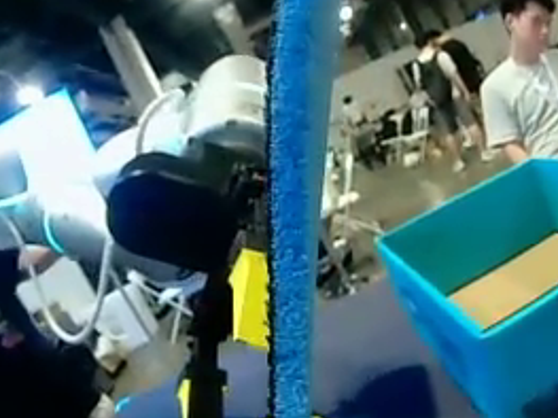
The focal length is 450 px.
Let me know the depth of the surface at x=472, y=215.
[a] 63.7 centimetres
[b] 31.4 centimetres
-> a
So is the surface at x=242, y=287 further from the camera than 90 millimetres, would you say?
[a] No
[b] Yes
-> b
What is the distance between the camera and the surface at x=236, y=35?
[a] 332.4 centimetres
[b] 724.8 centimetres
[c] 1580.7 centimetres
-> b
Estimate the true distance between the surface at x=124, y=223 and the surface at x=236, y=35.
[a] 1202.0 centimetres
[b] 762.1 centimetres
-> b
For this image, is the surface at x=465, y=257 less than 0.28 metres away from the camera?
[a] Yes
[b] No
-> b
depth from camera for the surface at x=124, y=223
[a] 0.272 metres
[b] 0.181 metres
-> a
